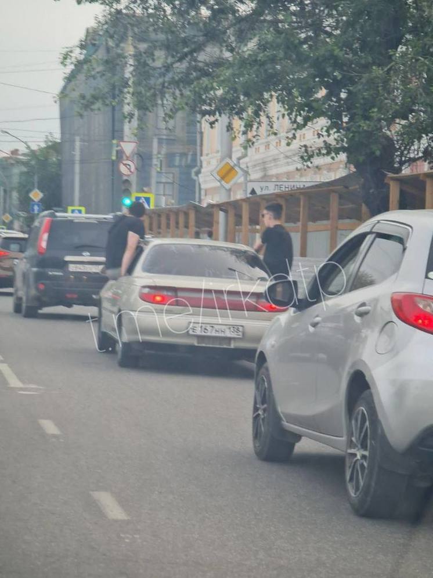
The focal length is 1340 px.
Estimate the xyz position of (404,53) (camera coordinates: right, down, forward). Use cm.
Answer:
(276, -346, 1967)

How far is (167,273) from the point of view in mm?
14188

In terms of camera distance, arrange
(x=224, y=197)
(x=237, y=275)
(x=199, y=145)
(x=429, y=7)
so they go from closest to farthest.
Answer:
(x=237, y=275) → (x=429, y=7) → (x=224, y=197) → (x=199, y=145)

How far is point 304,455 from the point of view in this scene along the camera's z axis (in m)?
8.84

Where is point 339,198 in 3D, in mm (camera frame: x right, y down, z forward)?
(2063, -1517, 22578)

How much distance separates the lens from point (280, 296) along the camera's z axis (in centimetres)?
791

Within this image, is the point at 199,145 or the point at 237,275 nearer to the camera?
the point at 237,275

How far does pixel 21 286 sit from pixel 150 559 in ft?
60.6

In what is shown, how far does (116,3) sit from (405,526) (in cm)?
1914

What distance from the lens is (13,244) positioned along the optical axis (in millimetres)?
33781

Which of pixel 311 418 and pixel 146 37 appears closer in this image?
pixel 311 418

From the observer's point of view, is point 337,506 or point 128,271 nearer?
point 337,506

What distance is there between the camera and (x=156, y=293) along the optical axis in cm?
1372

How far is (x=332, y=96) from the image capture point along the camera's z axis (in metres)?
21.1

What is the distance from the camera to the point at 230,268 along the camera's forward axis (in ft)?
47.2

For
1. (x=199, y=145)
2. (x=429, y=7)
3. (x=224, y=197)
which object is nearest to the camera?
(x=429, y=7)

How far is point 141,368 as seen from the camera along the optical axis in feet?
48.2

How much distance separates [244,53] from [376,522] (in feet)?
51.5

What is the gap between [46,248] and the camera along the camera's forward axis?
2209 cm

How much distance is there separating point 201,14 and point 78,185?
55578mm

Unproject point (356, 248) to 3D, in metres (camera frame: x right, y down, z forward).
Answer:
(0.78, -0.23, 7.55)

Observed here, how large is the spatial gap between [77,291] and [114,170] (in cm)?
3158

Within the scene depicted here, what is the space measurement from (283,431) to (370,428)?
1868 millimetres
